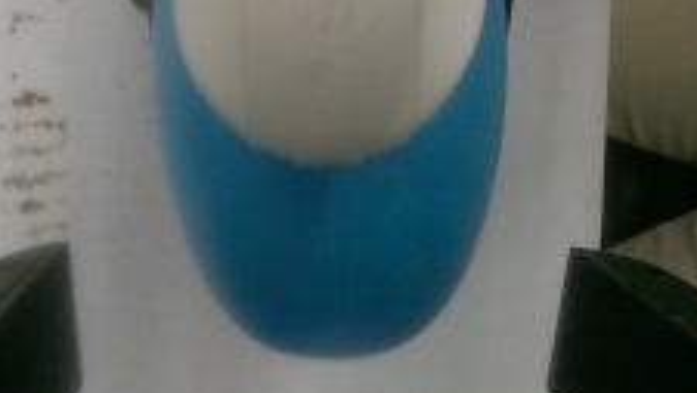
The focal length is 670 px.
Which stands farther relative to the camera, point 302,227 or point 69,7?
point 69,7

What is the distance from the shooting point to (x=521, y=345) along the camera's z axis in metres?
0.291

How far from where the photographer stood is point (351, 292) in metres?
0.093

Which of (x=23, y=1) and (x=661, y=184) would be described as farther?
(x=661, y=184)

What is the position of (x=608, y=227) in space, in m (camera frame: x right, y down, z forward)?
(0.185, 0.024, 0.518)

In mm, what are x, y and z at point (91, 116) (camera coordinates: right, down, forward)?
(-108, -34, 276)

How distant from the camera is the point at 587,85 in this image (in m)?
0.295

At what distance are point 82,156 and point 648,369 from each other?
0.243m

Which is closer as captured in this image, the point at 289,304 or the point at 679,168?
the point at 289,304

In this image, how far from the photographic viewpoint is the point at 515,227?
0.957ft

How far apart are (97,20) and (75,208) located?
0.261 feet

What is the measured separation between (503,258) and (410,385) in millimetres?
66

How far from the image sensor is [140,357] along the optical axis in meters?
0.276

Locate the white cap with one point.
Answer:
(333, 17)

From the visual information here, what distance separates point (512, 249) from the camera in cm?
29.1

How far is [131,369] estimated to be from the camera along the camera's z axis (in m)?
0.275

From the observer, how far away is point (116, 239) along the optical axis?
276 millimetres
